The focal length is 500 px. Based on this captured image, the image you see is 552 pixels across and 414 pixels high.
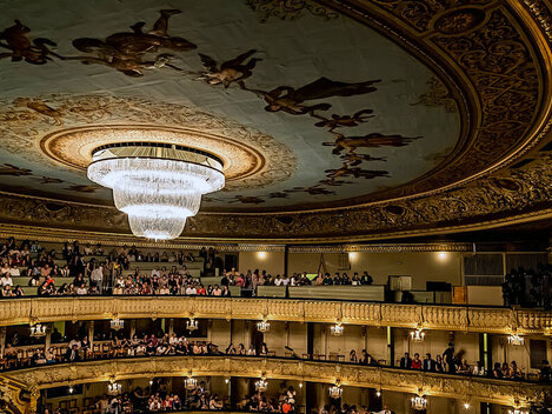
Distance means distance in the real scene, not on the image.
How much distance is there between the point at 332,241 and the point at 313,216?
2368mm

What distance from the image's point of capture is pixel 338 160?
48.4 ft

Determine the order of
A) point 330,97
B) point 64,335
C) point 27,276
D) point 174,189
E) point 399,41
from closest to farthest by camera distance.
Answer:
point 399,41 → point 330,97 → point 174,189 → point 27,276 → point 64,335

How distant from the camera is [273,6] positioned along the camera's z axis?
6.47 metres

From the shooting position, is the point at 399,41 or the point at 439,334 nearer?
the point at 399,41

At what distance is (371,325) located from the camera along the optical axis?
24572 mm

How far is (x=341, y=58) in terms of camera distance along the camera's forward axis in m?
7.94

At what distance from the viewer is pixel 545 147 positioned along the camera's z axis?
1213cm

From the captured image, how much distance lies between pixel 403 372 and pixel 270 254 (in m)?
10.6

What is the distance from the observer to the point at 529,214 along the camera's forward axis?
56.2 ft

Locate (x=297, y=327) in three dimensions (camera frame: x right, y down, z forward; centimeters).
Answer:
(122, 699, 2891)

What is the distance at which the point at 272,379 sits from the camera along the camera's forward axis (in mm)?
28225

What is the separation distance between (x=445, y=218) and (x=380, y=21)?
14965 mm

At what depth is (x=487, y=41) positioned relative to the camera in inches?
278

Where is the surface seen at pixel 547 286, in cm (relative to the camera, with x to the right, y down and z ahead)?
(1158, 339, 2159)

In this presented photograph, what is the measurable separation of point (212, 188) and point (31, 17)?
799 centimetres

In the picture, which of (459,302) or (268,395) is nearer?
(459,302)

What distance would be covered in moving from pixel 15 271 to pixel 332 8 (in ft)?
67.2

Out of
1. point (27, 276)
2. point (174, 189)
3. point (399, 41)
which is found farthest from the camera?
point (27, 276)

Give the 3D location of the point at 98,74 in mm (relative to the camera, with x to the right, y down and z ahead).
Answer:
(-3229, -2404, 8955)

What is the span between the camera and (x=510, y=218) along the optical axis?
18.0m

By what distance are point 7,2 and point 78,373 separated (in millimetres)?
19795
